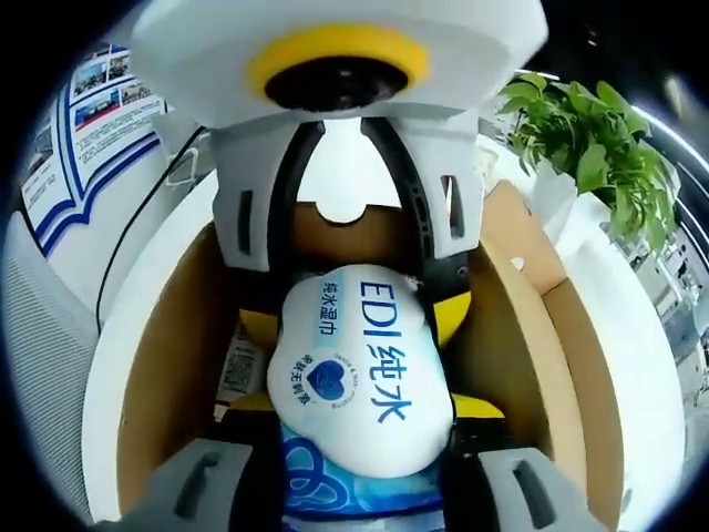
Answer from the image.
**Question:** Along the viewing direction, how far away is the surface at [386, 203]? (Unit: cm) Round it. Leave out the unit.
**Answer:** 31

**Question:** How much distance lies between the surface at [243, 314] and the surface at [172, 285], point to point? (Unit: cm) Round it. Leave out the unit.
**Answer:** 4

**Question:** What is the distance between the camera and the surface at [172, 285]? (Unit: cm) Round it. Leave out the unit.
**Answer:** 8

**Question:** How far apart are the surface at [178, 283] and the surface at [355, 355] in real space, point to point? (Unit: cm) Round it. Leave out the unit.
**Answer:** 9

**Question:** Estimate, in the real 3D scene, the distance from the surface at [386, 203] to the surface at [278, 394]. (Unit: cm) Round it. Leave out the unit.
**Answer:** 28

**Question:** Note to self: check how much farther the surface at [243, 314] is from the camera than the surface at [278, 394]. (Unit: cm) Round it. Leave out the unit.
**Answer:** 2

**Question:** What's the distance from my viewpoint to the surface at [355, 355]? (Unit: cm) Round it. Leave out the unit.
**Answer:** 9

